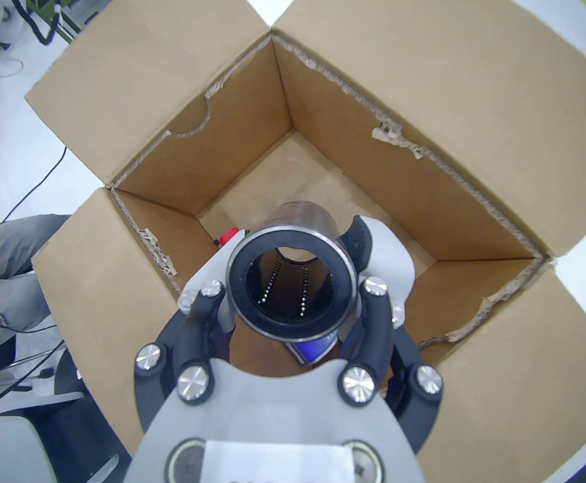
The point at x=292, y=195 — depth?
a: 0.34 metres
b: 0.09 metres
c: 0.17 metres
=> a
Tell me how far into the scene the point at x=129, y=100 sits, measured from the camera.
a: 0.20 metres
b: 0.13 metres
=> a
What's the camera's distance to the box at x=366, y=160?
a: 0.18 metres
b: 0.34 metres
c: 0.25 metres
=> c
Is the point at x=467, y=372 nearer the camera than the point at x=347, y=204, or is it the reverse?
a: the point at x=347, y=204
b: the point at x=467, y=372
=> b
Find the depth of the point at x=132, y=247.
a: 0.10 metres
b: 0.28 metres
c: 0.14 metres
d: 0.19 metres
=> d
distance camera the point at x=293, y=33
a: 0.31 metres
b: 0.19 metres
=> b
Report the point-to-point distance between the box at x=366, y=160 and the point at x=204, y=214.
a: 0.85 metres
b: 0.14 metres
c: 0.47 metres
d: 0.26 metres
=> d
